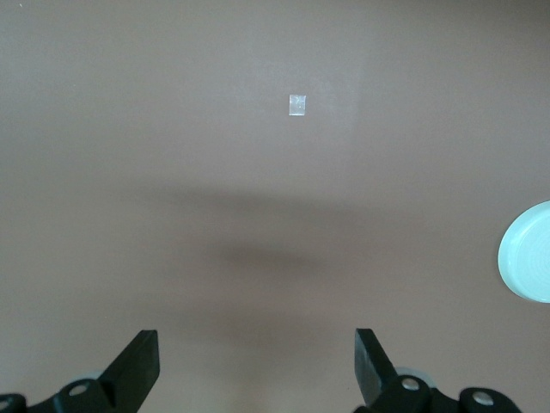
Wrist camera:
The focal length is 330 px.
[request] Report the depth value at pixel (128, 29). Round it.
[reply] 19 inches
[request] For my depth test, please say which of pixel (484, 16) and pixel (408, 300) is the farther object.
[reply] Pixel (408, 300)
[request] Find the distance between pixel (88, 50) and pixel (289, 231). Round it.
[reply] 16 inches
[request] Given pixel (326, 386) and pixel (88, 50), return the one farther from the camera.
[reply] Pixel (326, 386)
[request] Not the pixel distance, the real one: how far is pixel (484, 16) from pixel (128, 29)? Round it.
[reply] 20 inches
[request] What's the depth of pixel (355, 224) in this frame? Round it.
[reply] 22 inches
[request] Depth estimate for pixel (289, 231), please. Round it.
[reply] 22 inches
